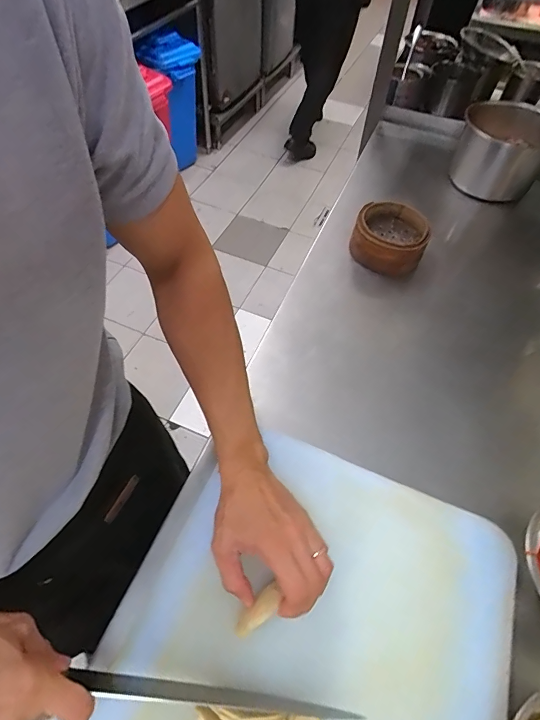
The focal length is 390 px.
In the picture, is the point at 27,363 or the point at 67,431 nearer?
the point at 27,363

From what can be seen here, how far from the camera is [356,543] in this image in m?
0.431

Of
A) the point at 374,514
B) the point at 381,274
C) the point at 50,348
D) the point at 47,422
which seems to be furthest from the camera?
the point at 381,274

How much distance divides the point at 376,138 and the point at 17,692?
117.1 cm

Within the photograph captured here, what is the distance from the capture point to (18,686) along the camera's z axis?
28.1 centimetres

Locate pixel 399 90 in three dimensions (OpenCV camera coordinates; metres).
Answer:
(0.350, -0.728, 1.055)

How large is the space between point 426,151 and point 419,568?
0.940m

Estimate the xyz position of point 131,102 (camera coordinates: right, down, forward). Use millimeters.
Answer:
(-92, -171, 260)

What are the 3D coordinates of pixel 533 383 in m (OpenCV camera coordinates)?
(0.397, 0.035, 0.589)

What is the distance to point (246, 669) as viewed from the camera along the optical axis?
1.237ft

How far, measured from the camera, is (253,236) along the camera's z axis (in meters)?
2.131

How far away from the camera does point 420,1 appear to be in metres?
1.148

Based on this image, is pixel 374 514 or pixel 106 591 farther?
pixel 106 591

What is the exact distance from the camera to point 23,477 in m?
0.296

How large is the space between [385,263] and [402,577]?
0.496 m

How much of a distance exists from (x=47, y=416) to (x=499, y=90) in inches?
69.30

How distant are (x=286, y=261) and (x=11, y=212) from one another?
1827 millimetres

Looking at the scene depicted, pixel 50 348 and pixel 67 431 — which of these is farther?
pixel 67 431

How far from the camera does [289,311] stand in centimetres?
70.0

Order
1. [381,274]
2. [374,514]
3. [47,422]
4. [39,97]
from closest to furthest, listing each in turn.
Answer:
1. [39,97]
2. [47,422]
3. [374,514]
4. [381,274]

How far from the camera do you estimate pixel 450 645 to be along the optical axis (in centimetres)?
36.2

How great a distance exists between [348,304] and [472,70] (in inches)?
41.17

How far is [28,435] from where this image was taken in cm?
28.3
